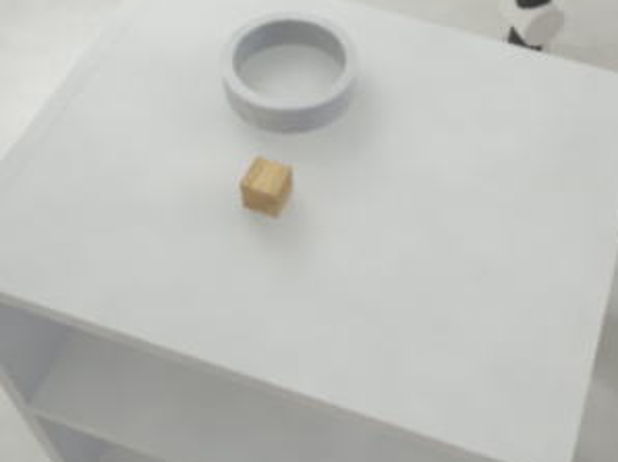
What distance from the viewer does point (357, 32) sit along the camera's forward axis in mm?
668

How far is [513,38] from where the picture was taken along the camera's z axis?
1.37 m

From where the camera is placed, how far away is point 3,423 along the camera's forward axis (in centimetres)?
112.9

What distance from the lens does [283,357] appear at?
52.5cm

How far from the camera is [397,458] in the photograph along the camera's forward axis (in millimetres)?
684

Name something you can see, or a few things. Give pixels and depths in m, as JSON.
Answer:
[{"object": "cube", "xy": [266, 187], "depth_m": 0.562}]

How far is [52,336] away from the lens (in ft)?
2.36

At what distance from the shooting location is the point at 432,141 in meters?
0.61

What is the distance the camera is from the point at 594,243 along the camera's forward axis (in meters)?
0.56
